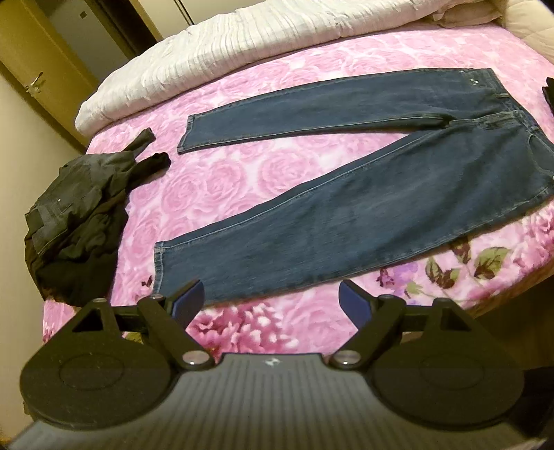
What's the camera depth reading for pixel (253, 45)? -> 26.8 inches.
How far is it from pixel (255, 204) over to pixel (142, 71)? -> 32.1 inches.
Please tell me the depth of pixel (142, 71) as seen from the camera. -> 31.2 inches.
